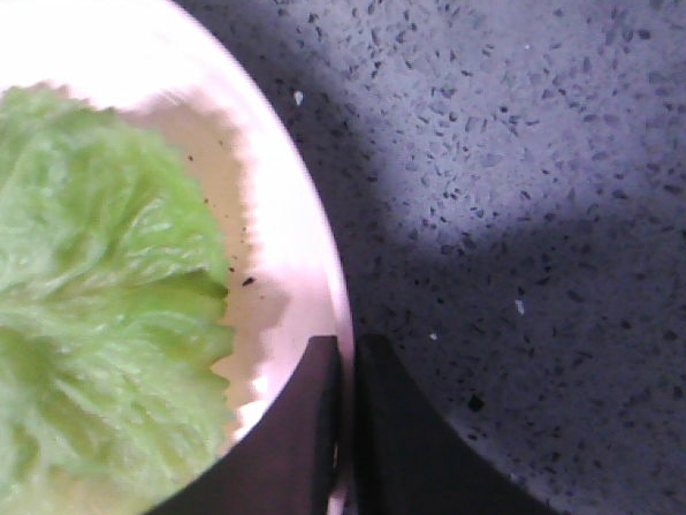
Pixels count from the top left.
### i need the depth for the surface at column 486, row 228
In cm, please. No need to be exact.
13

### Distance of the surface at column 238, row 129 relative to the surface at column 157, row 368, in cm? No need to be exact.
6

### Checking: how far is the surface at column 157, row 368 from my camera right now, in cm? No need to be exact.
13

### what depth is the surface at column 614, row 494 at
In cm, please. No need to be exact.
13

